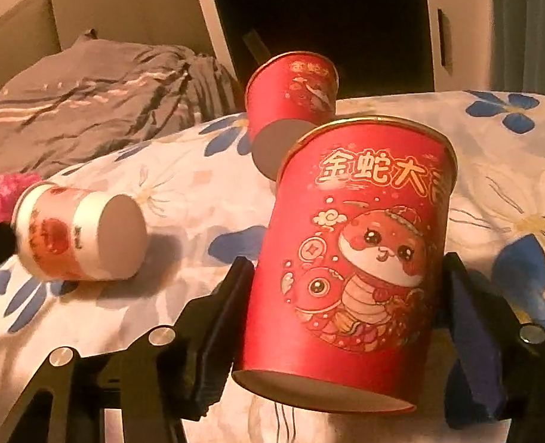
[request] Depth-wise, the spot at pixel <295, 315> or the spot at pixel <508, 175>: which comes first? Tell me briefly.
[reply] The spot at pixel <295, 315>.
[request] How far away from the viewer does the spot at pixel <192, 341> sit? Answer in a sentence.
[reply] It's about 8.1 centimeters away.
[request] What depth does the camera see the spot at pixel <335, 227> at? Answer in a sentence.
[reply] That's 9.2 centimeters.
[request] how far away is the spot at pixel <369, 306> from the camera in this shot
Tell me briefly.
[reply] 7.9 centimeters from the camera.
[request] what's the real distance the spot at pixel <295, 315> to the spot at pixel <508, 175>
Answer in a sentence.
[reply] It's about 17.7 centimeters.
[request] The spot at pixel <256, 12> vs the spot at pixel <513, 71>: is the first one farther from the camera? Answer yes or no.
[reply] yes
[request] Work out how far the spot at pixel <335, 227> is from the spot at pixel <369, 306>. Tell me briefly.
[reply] About 2.3 centimeters.
